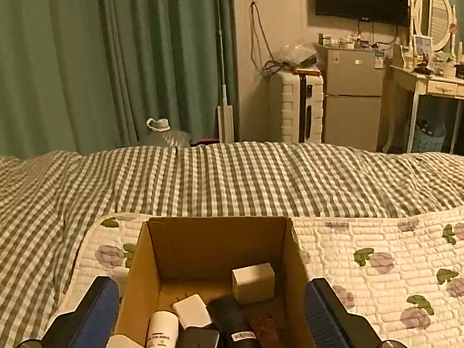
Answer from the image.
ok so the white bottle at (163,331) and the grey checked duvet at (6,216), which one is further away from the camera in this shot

I think the grey checked duvet.

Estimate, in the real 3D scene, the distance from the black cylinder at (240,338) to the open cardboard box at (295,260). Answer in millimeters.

roughly 108 mm

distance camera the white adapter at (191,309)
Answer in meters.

About 0.398 m.

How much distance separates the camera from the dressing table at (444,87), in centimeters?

Approximately 169.2 cm.

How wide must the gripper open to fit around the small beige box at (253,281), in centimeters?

The small beige box at (253,281): about 5.5 cm.

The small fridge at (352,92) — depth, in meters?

Its depth is about 1.879 m.

